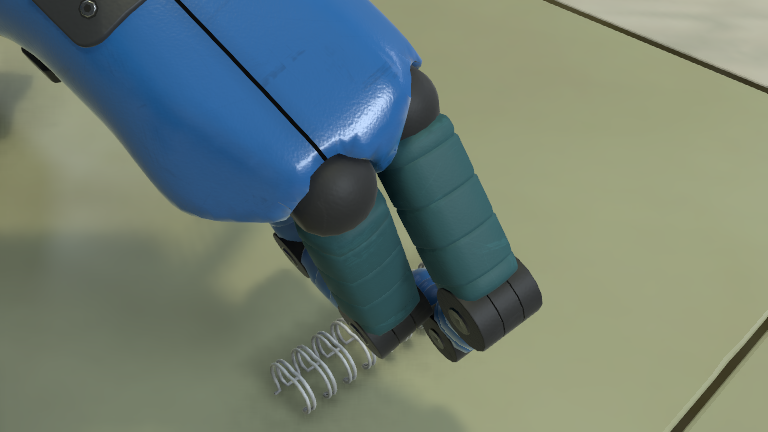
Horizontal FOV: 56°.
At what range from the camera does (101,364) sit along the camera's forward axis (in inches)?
9.65

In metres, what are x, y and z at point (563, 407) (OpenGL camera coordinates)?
(0.058, -0.062, -0.236)

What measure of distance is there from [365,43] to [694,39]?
356 millimetres

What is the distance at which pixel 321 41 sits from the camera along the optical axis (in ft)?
0.41

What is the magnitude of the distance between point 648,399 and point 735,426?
0.03m

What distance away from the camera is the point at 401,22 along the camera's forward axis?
43.2 centimetres

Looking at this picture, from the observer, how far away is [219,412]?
0.23 metres

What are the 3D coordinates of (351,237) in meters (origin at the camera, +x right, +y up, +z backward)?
(-0.006, -0.004, -0.132)

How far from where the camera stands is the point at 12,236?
290mm

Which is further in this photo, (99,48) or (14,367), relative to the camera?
(14,367)

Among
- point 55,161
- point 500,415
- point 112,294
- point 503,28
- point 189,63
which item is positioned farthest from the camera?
point 503,28

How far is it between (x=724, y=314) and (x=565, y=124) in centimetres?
12.5

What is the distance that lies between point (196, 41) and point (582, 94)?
11.46 inches

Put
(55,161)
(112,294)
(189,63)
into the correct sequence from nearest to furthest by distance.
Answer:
(189,63) → (112,294) → (55,161)

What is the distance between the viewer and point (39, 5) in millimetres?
120

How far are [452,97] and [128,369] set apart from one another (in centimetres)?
20.8

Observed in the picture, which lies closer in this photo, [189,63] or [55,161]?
[189,63]

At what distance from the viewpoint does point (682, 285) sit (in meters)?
0.28

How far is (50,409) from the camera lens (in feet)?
0.76

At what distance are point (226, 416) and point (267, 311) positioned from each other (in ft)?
0.14

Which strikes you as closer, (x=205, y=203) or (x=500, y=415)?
(x=205, y=203)

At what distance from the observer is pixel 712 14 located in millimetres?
447

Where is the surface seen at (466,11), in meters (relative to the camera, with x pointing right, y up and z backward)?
(0.050, 0.124, -0.444)
